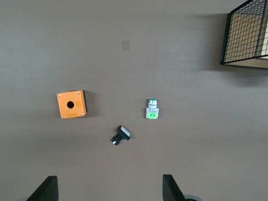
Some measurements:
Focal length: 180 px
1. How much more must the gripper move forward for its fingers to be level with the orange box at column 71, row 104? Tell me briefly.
Around 14.9 in to go.
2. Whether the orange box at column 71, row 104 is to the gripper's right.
No
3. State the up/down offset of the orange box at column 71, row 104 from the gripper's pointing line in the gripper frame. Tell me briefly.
Nudge it 2.1 in up.
